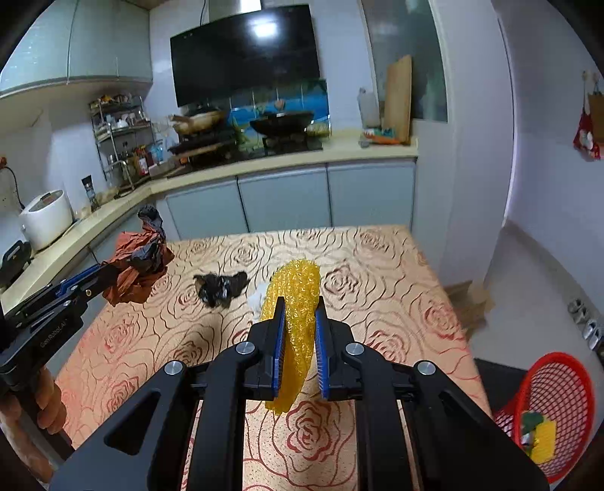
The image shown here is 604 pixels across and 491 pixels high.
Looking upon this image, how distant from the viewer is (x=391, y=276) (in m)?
0.357

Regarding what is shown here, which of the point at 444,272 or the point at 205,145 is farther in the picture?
the point at 205,145

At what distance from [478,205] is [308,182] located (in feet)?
2.188

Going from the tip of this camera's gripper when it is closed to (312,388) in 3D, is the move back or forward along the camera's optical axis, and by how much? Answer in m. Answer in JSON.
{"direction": "forward", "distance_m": 0.090}

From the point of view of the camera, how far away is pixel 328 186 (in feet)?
2.981

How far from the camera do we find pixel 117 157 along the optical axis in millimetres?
861

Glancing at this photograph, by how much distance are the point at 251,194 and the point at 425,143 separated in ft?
2.390

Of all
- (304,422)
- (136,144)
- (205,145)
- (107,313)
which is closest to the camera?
(304,422)

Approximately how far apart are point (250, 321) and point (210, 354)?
0.076 metres

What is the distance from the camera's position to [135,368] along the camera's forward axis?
0.794 ft

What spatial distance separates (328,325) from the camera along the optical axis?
9.6 centimetres

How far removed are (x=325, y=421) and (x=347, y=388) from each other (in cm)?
17.6

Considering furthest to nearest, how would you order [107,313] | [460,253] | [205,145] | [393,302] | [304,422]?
[205,145] → [460,253] → [107,313] → [393,302] → [304,422]

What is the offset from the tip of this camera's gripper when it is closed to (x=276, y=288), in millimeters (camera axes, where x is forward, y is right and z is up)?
(1, -14, 14)

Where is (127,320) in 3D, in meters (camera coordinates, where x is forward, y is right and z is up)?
(0.329, -0.323, -0.135)

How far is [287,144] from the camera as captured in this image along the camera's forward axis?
3.504 feet

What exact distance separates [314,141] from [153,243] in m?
1.080

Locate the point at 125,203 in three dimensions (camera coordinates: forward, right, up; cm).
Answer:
(71.3, -68.7, 17.5)

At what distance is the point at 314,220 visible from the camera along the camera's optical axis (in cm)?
98.1

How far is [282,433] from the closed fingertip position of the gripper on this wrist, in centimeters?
15.6

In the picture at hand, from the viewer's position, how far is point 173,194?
914 mm

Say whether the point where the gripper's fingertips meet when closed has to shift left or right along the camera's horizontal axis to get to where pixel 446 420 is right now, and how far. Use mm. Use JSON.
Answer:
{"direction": "right", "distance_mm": 40}

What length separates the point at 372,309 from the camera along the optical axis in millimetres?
307

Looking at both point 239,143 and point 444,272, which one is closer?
point 444,272

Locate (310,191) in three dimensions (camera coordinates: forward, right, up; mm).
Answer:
(918, 39, 228)

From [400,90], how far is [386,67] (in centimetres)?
30.4

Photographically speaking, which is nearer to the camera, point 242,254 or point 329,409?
point 329,409
